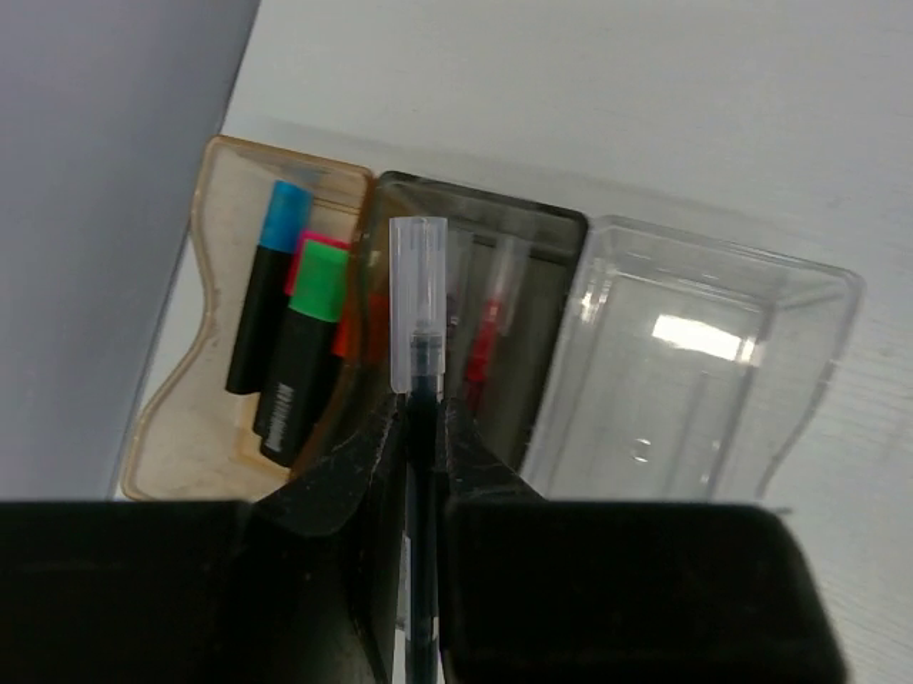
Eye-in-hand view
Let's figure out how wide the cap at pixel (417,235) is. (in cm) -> About 1.5 centimetres across.
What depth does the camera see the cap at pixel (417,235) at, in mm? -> I'd estimate 151 millimetres.
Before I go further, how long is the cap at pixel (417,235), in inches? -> Roughly 1.7 inches at its longest.
